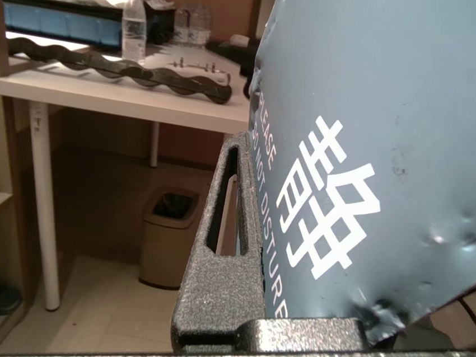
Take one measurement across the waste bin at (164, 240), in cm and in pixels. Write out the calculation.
Actual span ~ 35.7 cm
Endpoints: (154, 286), (177, 187)
Apparent span = sqrt((177 - 154)**2 + (286 - 187)**2) = 102 px
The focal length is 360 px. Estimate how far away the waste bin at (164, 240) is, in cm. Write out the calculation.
Depth = focal length * actual span / apparent span = 360 * 35.7 / 102 = 126.0 cm
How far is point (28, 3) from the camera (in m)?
1.147
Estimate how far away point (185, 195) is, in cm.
132.1
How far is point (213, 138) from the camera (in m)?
2.073
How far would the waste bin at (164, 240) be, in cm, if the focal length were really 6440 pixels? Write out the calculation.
Depth = focal length * actual span / apparent span = 6440 * 35.7 / 102 = 2254.0 cm
